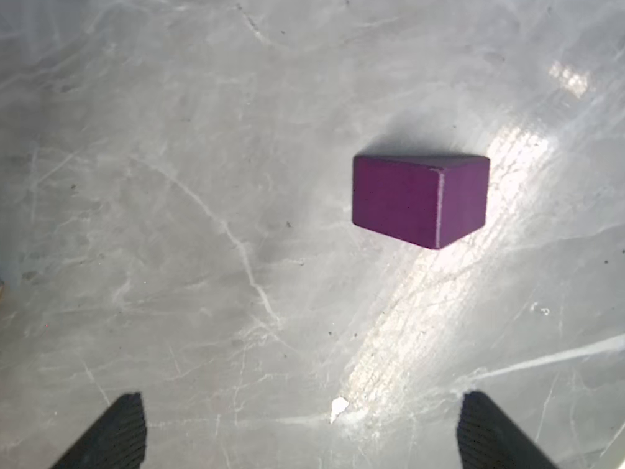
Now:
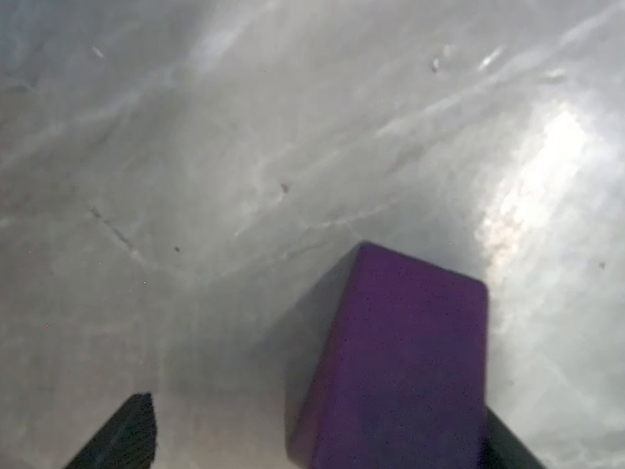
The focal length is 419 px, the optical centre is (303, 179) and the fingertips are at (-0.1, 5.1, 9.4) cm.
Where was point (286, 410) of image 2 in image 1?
[331, 142]
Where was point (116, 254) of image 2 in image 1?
[247, 33]
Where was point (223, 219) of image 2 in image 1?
[311, 17]
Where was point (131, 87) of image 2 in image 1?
out of view
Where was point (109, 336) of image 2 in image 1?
[232, 85]
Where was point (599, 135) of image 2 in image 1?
out of view
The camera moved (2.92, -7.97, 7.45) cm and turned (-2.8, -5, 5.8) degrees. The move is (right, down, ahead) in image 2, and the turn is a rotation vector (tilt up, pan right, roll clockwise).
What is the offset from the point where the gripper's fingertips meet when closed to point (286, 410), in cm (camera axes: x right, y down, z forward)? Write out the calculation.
In image 1: (331, 142)
Lens distortion: small
Without the rotation = (331, 142) rotated by (2.8, 5, -5.8) degrees = (363, 116)
Disparity in y = 116 − 410 = -294 px
Pixels from centre = 116 − 179 = -63 px
Depth = (focal length × move down − pixels from centre × move ahead) ÷ disparity = (419 × (-7.97) − (-63) × 7.45) ÷ (-294) = (-3339.43 − (-469.35)) ÷ (-294) = -2870.08 ÷ (-294) = 9.8 cm
Right of the camera ≈ -0.4 cm
Down from the camera ≈ 5.0 cm
From the fingertips = (right, down, depth) − fingertips = (-0.4, 5.0, 9.8) − (-0.1, 5.1, 9.4) = (-0.3, -0.1, 0.4) cm
Between the fingers? yes
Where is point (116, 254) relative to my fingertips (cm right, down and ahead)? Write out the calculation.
In image 1: (247, 33)
Lens distortion: small, but non-square pixels can throw off triangulation
Depth by eye ≈ 9.8 cm
Right of the camera ≈ -4.3 cm
Down from the camera ≈ 1.6 cm
From the fingertips = (right, down, depth) − fingertips = (-4.3, 1.6, 9.8) − (-0.1, 5.1, 9.4) = (-4.2, -3.5, 0.4) cm
Between the fingers? no
